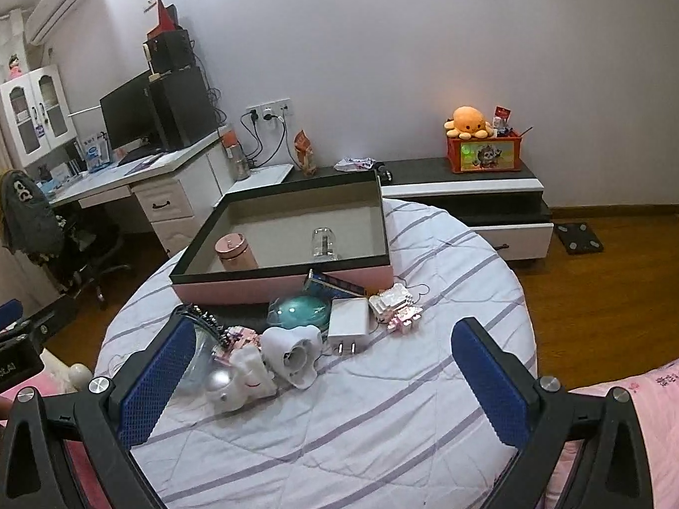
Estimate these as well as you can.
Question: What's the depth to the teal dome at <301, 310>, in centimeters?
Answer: Around 32.0 centimeters.

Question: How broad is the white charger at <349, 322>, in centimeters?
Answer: Around 4.1 centimeters.

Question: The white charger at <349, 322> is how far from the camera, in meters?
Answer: Around 0.301 meters.

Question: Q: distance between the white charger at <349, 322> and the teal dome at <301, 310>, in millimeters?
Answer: Around 53 millimeters.

